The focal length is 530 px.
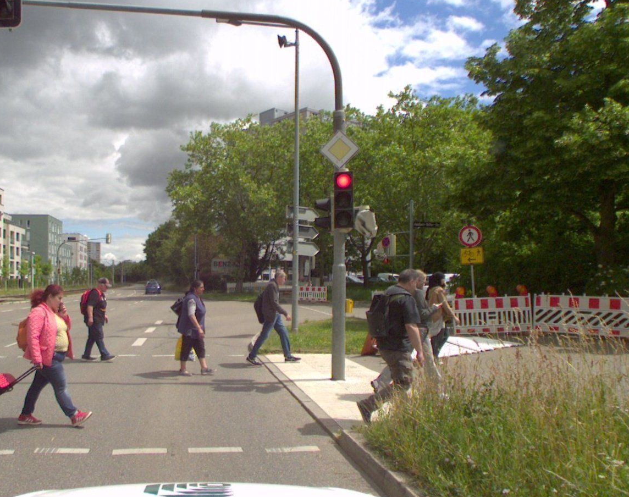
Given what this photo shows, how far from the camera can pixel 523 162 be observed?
18436 millimetres

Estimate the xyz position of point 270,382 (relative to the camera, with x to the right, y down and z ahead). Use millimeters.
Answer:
(-711, 1966, 7917)

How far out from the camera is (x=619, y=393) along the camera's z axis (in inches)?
163

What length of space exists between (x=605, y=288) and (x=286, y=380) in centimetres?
1192

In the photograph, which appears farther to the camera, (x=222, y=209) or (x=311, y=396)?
(x=222, y=209)

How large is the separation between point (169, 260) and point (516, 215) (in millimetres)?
54073

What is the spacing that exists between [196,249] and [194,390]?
50.6 m

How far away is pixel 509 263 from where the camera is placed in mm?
20180

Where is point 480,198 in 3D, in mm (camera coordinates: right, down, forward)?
(4482, -1394, 17301)

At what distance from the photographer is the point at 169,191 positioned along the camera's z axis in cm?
4336

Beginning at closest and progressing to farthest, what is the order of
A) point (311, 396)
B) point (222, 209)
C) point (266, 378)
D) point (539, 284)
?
point (311, 396) → point (266, 378) → point (539, 284) → point (222, 209)

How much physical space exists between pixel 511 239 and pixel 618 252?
14.0ft

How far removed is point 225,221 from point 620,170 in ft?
130

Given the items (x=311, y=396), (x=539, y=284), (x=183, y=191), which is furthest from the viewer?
(x=183, y=191)

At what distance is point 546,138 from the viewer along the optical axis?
53.4 feet

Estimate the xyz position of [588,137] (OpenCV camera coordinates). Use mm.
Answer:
(5887, -2438, 14312)

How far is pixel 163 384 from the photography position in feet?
24.9

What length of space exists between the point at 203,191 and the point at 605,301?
33276mm

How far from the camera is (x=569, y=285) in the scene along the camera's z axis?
18.9 meters

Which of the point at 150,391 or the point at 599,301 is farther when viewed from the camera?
the point at 599,301

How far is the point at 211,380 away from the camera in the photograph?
798 centimetres

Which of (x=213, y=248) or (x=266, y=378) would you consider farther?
(x=213, y=248)

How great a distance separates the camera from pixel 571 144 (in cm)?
1455
